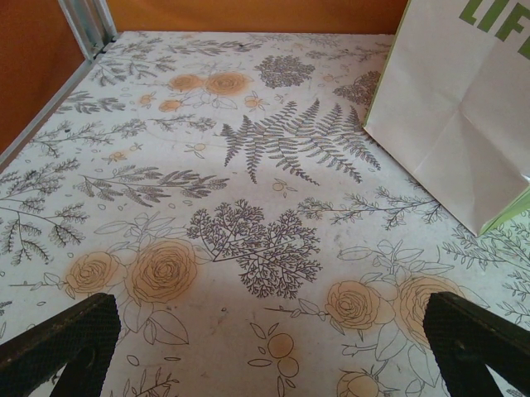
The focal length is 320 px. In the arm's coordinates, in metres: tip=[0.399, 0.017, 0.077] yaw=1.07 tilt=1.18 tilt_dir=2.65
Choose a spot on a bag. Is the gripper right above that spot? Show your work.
Bag: pixel (450, 113)
Spot straight below the gripper: (273, 369)
Gap right in the image: about 0.100 m
Gap up in the image: about 0.115 m
Image right, in the arm's axes = (cos(yaw), sin(yaw)) = (cos(1.07), sin(1.07)) = (0.480, 0.877)
Image up, in the arm's axes = (-sin(yaw), cos(yaw)) = (-0.877, 0.480)
Move = gap right * image right + gap up * image up = 0.100 * (0.480, 0.877) + 0.115 * (-0.877, 0.480) = (-0.053, 0.143) m
Target = tip + move = (0.399, 0.017) + (-0.053, 0.143) = (0.346, 0.160) m
Length of the move = sqrt((-0.053)^2 + 0.143^2) = 0.153 m
Lined up (within 0.02 m)? 0.153 >= 0.02, so no
